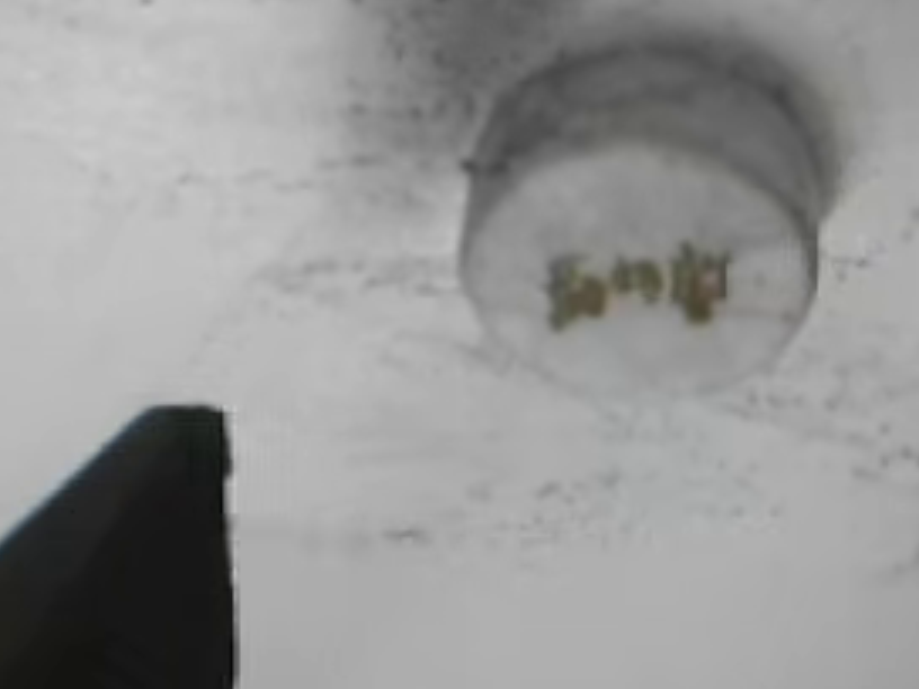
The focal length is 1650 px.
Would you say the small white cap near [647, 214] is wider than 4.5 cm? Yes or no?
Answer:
No
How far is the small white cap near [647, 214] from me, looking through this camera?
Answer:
Its depth is about 12.7 cm.
